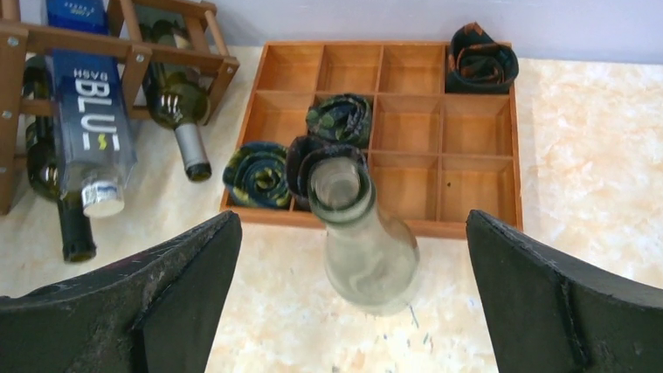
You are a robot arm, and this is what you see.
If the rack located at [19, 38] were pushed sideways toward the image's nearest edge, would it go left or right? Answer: Left.
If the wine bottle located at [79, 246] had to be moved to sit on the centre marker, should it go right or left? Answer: Right.
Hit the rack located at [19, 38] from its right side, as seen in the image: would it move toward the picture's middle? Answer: No.
